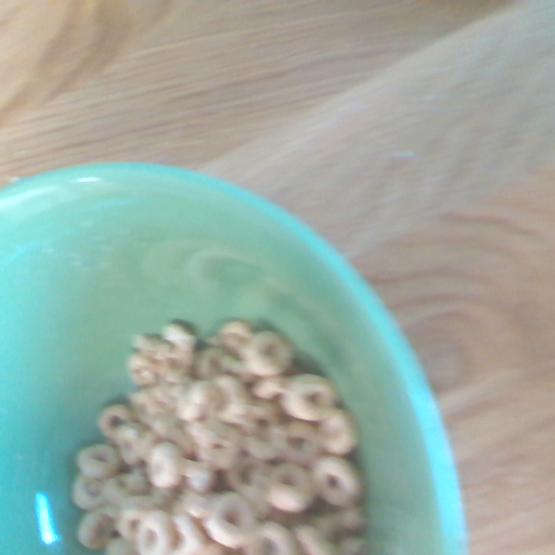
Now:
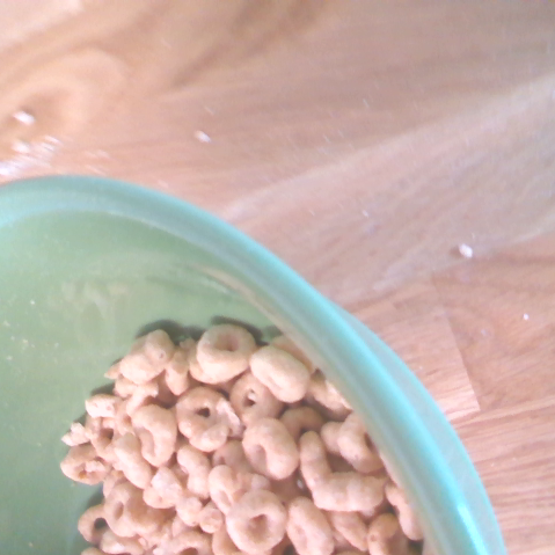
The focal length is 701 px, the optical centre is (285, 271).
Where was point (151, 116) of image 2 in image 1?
out of view
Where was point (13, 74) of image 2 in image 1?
out of view
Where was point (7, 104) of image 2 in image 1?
out of view
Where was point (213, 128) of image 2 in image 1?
[26, 171]
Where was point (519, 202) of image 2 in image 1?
[337, 220]
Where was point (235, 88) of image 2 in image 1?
[45, 127]
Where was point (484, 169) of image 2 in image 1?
[300, 189]
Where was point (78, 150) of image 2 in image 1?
out of view
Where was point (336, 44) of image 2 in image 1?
[142, 71]
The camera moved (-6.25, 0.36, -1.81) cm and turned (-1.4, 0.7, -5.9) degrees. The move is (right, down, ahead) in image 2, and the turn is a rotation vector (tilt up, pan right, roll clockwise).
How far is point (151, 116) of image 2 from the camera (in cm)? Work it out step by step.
Same point in image 1: out of view, so can't triangulate
Depth by eye ≈ 27.1 cm
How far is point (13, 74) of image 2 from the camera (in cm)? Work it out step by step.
Same point in image 1: out of view, so can't triangulate
Depth by eye ≈ 28.8 cm
